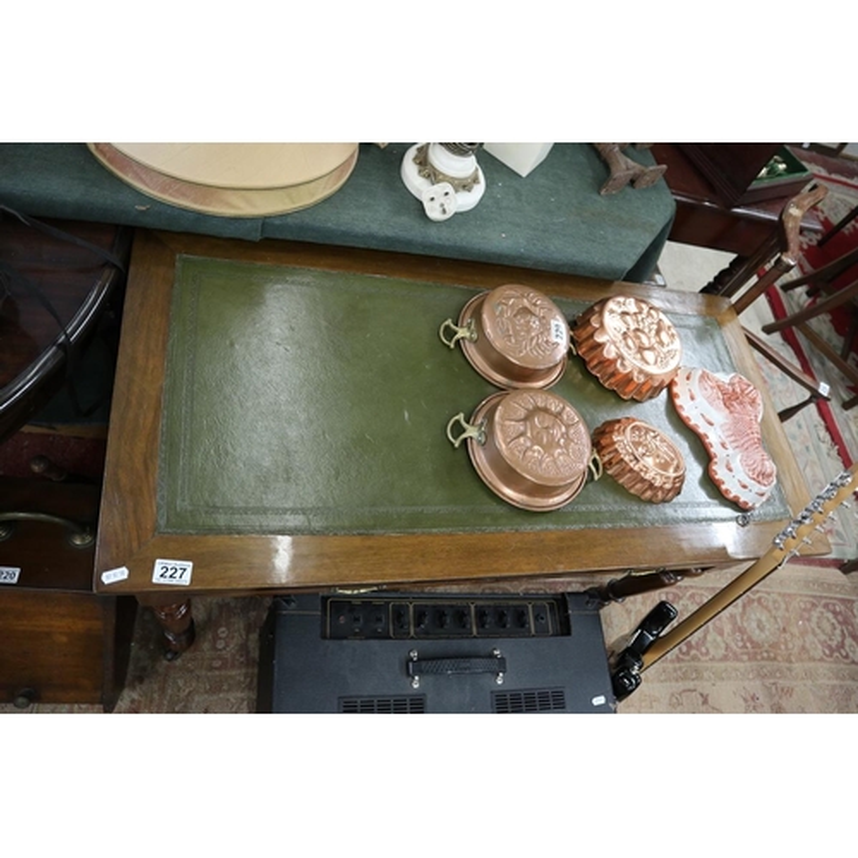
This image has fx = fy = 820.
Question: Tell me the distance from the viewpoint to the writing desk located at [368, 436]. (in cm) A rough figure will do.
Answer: The depth is 128 cm.

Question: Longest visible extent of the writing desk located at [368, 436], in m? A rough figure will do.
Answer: It's about 1.07 m long.

